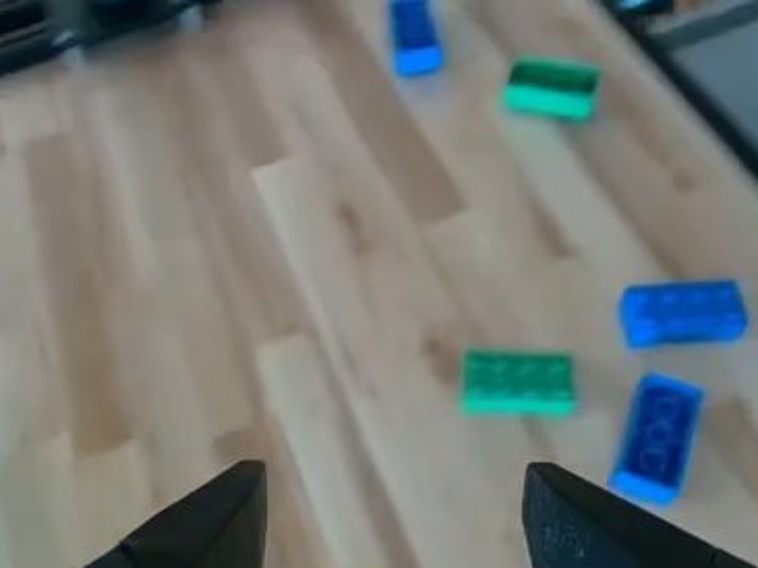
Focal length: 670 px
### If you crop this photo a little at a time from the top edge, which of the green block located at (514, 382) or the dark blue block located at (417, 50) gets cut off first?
the dark blue block

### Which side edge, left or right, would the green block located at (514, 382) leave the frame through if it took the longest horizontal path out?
left

